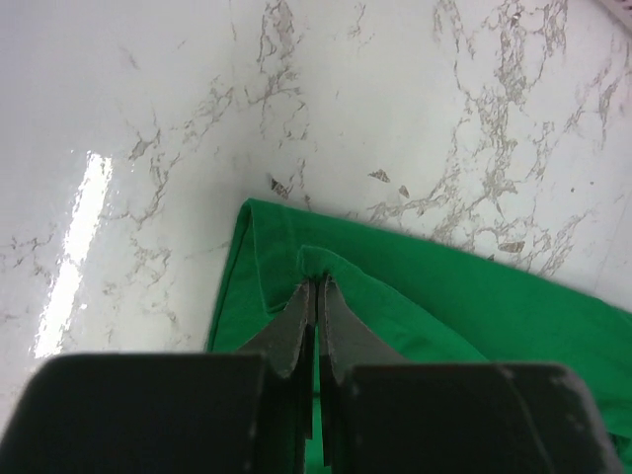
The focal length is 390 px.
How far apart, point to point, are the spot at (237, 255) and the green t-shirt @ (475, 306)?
~6.7 in
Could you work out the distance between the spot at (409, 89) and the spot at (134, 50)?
~5.9 in
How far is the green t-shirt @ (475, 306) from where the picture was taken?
~10.7 in
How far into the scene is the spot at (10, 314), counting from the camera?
~6.9 in
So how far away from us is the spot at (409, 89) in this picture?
~9.1 in
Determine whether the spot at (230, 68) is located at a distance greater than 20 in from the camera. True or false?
False
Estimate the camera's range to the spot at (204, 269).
~8.1 in
